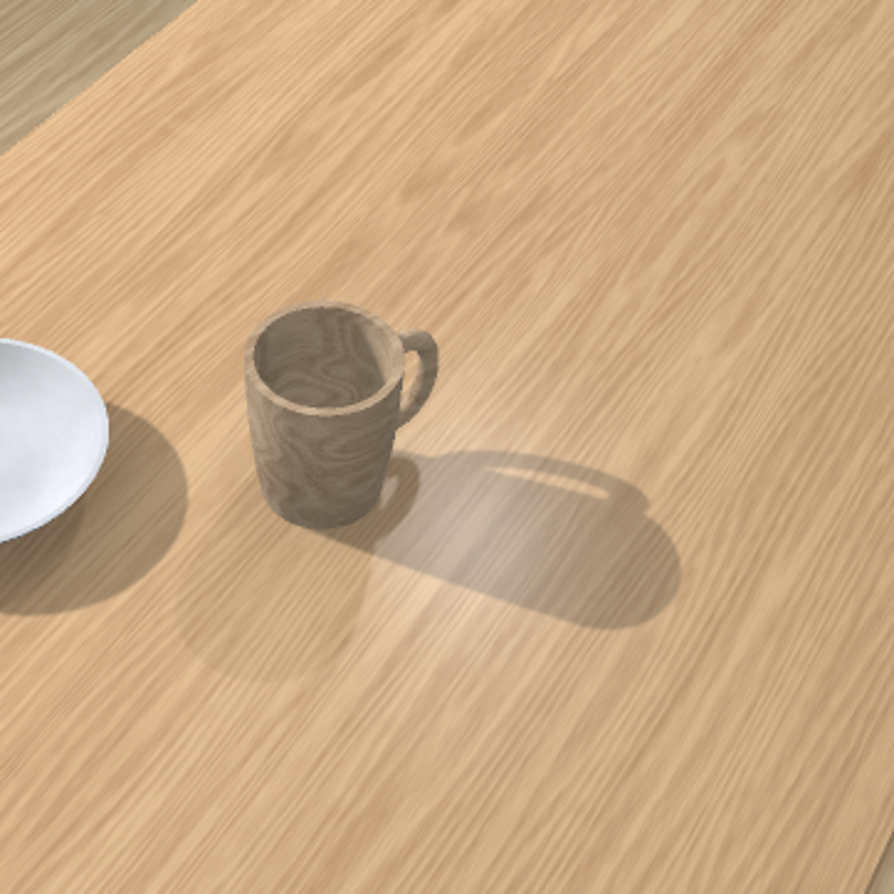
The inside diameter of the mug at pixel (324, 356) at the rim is 63 millimetres.
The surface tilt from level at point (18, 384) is 41°.
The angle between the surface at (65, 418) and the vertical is 51°.
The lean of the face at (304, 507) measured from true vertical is 7°.
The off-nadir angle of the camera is 41°.
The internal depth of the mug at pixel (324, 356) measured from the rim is 84 millimetres.
